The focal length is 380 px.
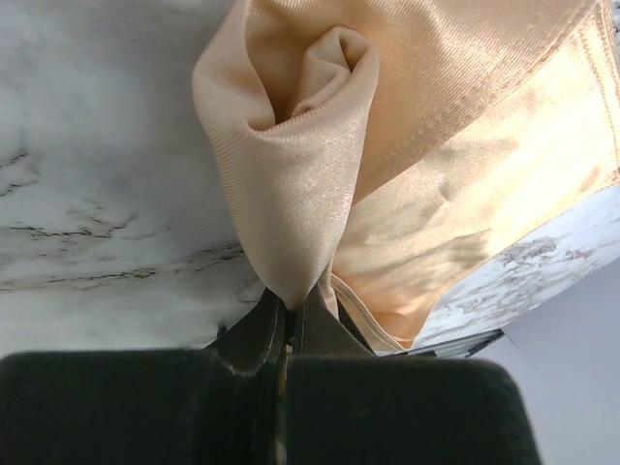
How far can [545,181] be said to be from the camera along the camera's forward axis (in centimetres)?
19.4

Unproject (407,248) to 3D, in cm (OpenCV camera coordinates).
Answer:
(4.7, 0.6, 18.8)

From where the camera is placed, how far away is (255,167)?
0.09 metres

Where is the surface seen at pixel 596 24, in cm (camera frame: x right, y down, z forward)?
(8.9, -6.7, 11.8)

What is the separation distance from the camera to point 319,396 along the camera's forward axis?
32 millimetres

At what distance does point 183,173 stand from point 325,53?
4.8 cm

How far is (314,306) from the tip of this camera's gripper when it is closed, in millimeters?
42

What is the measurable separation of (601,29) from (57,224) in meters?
0.17

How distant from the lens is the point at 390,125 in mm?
114

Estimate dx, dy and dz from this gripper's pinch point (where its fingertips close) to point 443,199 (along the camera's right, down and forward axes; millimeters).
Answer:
(63, -35, 15)

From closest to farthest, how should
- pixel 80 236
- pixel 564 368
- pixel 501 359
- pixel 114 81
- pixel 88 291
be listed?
pixel 114 81
pixel 80 236
pixel 88 291
pixel 564 368
pixel 501 359

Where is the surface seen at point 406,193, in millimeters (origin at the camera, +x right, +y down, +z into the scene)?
(38, -18, 152)

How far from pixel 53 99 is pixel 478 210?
176mm

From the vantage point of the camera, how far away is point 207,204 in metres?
0.12

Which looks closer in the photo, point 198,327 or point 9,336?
point 9,336

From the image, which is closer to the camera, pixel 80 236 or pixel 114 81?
pixel 114 81

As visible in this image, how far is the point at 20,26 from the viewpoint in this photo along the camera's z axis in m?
0.06

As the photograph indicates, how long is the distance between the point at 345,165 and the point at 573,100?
4.47 inches

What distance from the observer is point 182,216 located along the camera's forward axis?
0.12 m

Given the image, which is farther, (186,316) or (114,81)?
(186,316)

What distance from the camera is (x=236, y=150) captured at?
84 millimetres

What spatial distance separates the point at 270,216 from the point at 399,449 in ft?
0.23

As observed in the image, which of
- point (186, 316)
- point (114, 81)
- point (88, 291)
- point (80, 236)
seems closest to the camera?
point (114, 81)

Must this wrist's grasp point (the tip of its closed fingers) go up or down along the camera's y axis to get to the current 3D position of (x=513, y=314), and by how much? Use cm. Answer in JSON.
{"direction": "down", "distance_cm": 9.9}

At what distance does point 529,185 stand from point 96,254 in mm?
193

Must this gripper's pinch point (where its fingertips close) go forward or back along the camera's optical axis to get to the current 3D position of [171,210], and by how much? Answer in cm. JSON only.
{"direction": "back", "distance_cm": 3.7}

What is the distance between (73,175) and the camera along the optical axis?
8.9 cm
